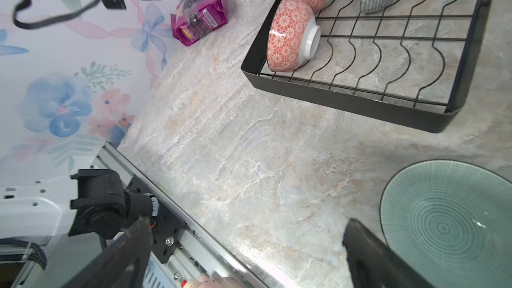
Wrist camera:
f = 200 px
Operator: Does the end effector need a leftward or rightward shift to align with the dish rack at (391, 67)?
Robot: right
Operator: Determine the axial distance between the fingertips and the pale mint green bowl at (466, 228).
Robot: ~7.8 centimeters
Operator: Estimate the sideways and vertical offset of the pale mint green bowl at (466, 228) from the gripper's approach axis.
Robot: 22.1 centimeters to the right, 10.4 centimeters down
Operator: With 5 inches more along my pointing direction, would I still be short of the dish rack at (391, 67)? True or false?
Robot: true
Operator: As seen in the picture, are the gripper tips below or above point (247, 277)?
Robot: above
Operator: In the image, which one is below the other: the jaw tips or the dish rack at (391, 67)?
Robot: the jaw tips
